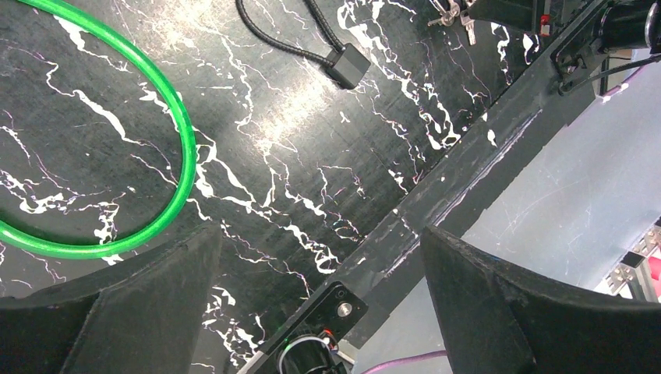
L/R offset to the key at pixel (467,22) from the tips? Right 166 millimeters.
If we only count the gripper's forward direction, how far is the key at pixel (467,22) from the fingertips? Roughly 311 millimeters.
